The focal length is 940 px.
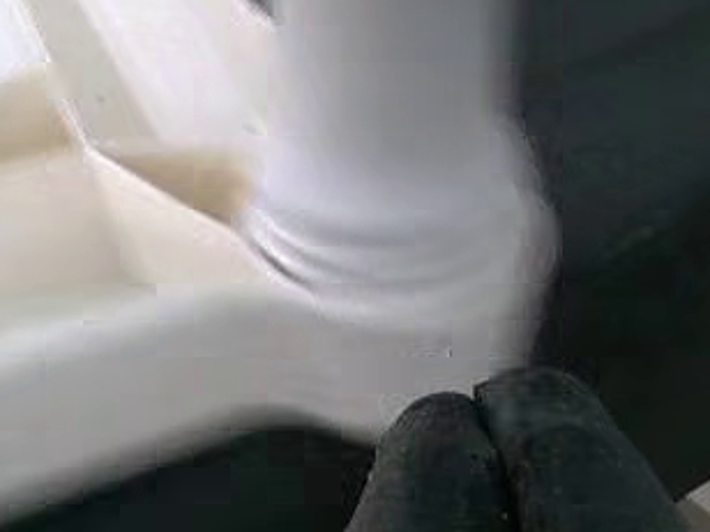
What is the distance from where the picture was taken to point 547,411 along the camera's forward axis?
0.081 m

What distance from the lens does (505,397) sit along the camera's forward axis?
8.7 cm

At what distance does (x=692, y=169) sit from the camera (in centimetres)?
26.6

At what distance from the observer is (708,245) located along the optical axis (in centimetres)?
27.0

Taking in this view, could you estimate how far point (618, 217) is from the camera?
0.826ft

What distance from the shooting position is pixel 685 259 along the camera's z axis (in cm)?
26.7

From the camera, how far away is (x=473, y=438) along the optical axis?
8.0 centimetres
